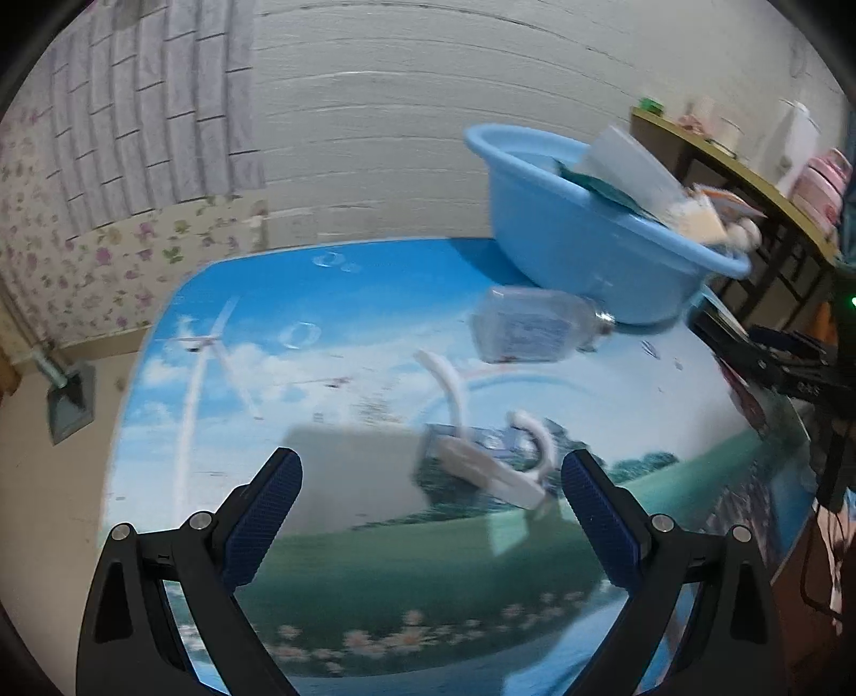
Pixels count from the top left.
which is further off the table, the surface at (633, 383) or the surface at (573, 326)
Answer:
surface at (573, 326)
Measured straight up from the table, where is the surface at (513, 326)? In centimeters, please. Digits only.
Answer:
2.6
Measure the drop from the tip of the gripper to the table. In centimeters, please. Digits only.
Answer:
1.5
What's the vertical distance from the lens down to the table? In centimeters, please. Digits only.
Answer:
13.6
